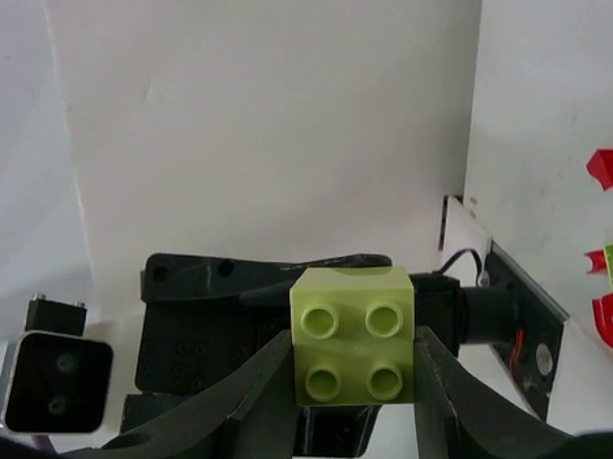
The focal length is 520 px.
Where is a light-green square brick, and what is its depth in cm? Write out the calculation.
Pixel: (351, 334)
Edges: (292, 338), (413, 334)
Size in pixels = √((413 - 292)² + (338 - 334)²) = 121 px
Physical size ≈ 3.1 cm
Depth = focal length · physical size / size in pixels = 520 · 3.1 / 121 = 13.3 cm
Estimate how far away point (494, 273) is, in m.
0.605
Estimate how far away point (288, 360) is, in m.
0.121
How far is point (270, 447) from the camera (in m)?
0.101
